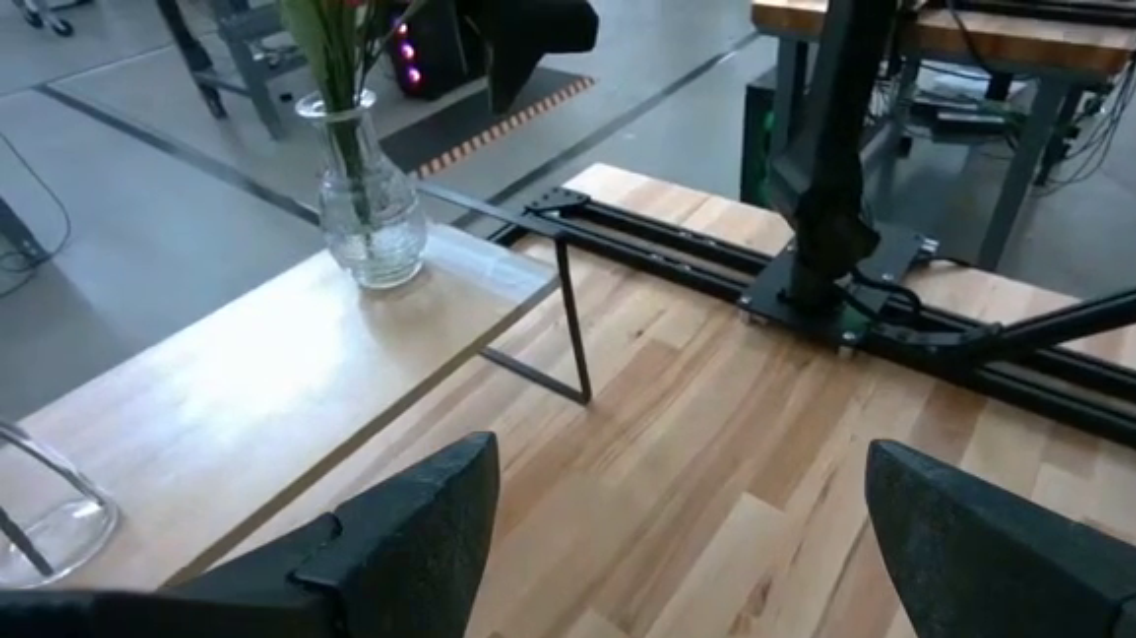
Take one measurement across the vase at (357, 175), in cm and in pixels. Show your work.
Physical span ≈ 12.5 cm
Opposite edges: (336, 111), (394, 287)
Span in pixels = √((394 − 336)² + (287 − 111)²) = 185 px
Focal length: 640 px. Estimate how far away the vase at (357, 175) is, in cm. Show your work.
Depth = focal length × physical span ÷ span in pixels = 640 × 12.5 ÷ 185 = 43.2 cm
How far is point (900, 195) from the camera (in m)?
2.199
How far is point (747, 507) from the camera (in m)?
0.493
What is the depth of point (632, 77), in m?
3.410
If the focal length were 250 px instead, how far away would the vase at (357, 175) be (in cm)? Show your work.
Depth = focal length × physical span ÷ span in pixels = 250 × 12.5 ÷ 185 = 16.9 cm
